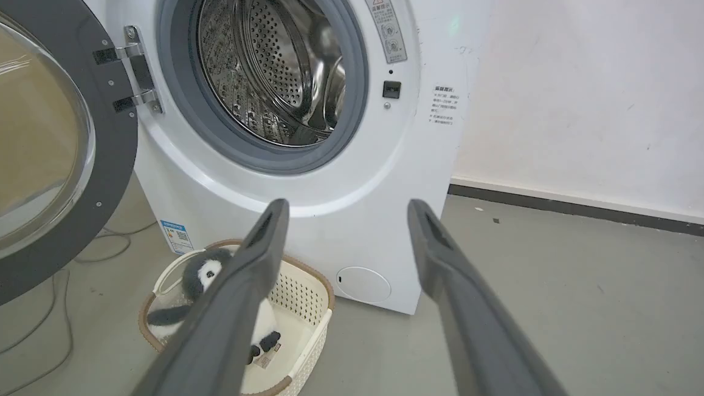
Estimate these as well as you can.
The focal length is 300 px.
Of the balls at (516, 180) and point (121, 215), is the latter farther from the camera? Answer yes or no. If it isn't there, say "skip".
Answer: skip
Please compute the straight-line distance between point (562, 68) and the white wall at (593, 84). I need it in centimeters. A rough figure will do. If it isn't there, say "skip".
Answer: 9 centimeters
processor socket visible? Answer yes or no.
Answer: no
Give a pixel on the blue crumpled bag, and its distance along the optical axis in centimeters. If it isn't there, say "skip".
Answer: skip
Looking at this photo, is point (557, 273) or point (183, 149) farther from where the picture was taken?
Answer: point (557, 273)
